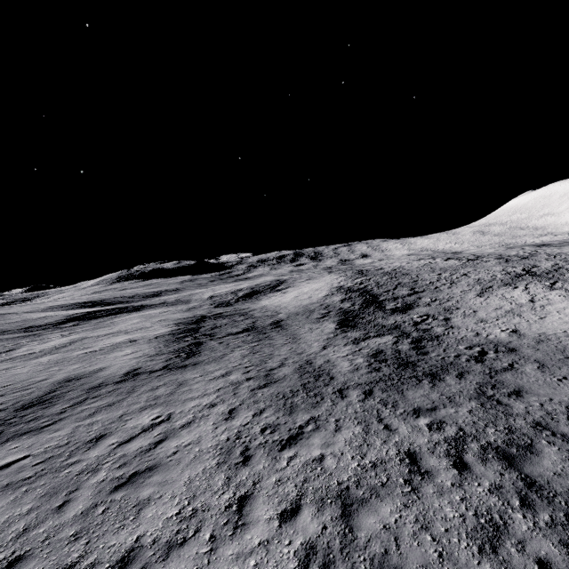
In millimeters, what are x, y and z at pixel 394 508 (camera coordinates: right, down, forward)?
(2150, 4378, 5570)

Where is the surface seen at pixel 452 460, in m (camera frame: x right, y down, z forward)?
(3.96, 4.17, 6.72)

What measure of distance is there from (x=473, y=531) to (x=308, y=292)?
113 feet

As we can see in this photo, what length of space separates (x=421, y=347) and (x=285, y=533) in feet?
43.5

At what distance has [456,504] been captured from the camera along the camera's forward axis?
5543 mm

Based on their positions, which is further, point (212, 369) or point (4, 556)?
point (212, 369)

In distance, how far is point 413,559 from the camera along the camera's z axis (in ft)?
15.1

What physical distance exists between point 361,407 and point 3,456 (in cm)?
1114

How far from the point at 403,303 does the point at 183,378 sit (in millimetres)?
21248

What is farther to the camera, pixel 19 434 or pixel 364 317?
pixel 364 317

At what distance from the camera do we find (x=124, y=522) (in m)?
5.80

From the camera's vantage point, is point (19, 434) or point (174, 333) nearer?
point (19, 434)

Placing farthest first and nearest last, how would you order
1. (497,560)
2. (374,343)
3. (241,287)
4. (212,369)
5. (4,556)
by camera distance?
(241,287) → (374,343) → (212,369) → (4,556) → (497,560)

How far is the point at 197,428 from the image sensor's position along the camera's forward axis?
29.7ft

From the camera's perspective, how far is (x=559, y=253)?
4203 cm

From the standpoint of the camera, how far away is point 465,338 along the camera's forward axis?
16.9 meters

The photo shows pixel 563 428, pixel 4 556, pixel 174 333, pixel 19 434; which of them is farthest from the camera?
pixel 174 333

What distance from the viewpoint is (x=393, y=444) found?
7.47m

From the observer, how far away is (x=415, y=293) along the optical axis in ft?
99.4

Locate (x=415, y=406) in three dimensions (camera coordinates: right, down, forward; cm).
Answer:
(430, 401, 934)

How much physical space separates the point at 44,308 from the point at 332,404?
69522 millimetres

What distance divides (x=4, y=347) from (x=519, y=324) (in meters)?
39.7

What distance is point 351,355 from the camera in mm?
15297
